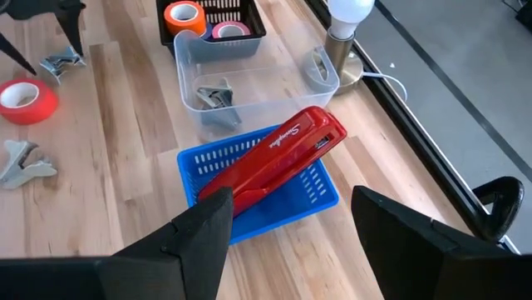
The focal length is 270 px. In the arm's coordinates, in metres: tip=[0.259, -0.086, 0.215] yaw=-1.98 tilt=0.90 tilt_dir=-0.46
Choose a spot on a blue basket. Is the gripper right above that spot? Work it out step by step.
Blue basket: at (320, 196)
Where the gripper would land: (265, 269)
Gap right in the picture: about 0.058 m
Gap up in the picture: about 0.072 m
Picture right, in the arm's axes = (cos(yaw), sin(yaw)) = (cos(-1.98), sin(-1.98)) = (-0.398, -0.917)
Picture up, in the arm's axes = (-sin(yaw), cos(yaw)) = (0.917, -0.398)
Move = gap right * picture right + gap up * picture up = 0.058 * (-0.398, -0.917) + 0.072 * (0.917, -0.398) = (0.043, -0.082) m
Goal = tip + move = (0.259, -0.086) + (0.043, -0.082) = (0.302, -0.168) m
Length of the move = sqrt(0.043^2 + (-0.082)^2) = 0.093 m
Lined up (within 0.02 m)? 0.093 >= 0.02, so no
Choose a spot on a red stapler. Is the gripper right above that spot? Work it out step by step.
Red stapler: at (278, 160)
Where the gripper would land: (265, 269)
Gap right in the picture: about 0.005 m
Gap up in the picture: about 0.083 m
Picture right, in the arm's axes = (cos(yaw), sin(yaw)) = (cos(-1.98), sin(-1.98)) = (-0.398, -0.917)
Picture up, in the arm's axes = (-sin(yaw), cos(yaw)) = (0.917, -0.398)
Move = gap right * picture right + gap up * picture up = 0.005 * (-0.398, -0.917) + 0.083 * (0.917, -0.398) = (0.074, -0.038) m
Goal = tip + move = (0.259, -0.086) + (0.074, -0.038) = (0.333, -0.124) m
Length of the move = sqrt(0.074^2 + (-0.038)^2) = 0.083 m
Lined up (within 0.02 m)? 0.083 >= 0.02, so no
